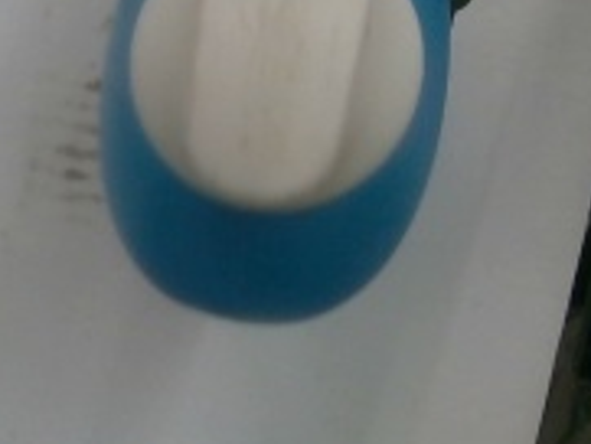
### What depth would a depth sensor at the camera report for the spot at <530, 344>?
approximately 0.356 m

### Depth estimate for the spot at <435, 233>, please.
approximately 0.354 m

### Which is nearest the camera out of the spot at <559, 279> and the spot at <138, 47>?
the spot at <138, 47>

### Work out which of the spot at <579, 161> and the spot at <145, 50> is closer to the camera.
the spot at <145, 50>

### Give the depth of the spot at <396, 324> relative to the camera.
approximately 0.349 m

